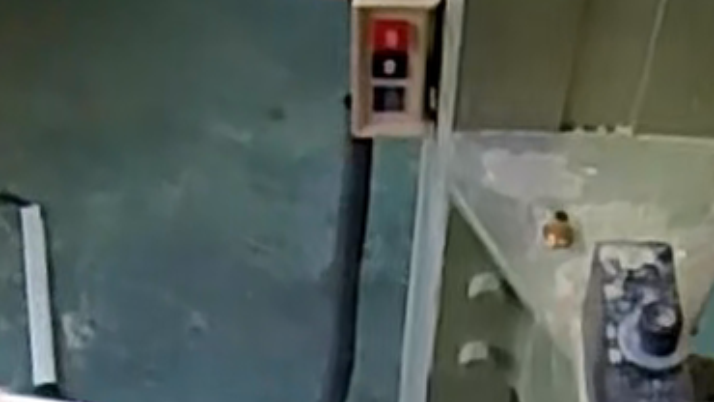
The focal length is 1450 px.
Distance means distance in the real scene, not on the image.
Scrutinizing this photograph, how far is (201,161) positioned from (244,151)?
60 mm

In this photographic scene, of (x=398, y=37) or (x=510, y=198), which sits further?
(x=398, y=37)

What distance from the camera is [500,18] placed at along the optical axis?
0.73 m

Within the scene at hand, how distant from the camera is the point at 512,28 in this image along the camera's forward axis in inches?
29.03

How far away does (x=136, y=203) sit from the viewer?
1848 millimetres

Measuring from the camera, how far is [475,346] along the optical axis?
88.3 cm

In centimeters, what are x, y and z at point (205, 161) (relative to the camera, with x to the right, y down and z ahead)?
(-20.7, -5.4, 201.3)

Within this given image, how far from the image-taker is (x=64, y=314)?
5.688ft

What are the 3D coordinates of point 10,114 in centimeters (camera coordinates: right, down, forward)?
(-47.5, -11.7, 203.4)

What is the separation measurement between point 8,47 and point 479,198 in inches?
55.89

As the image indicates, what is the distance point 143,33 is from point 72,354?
54.8cm

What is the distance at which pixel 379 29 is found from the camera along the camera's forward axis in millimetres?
827

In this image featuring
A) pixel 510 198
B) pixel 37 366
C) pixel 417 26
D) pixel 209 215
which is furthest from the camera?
pixel 209 215

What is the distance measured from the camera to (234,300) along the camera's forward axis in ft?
5.76

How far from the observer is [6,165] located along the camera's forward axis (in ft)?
6.59

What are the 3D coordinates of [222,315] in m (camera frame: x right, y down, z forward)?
(-0.160, 0.138, 1.751)

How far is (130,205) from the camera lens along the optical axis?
1846 mm

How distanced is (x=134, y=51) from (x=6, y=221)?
36.7 cm

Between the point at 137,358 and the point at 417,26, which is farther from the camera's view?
the point at 137,358

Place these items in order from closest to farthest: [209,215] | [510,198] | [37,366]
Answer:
[510,198], [37,366], [209,215]

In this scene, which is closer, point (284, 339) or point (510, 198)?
point (510, 198)

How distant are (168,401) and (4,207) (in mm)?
338

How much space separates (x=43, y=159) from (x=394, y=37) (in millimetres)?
1273
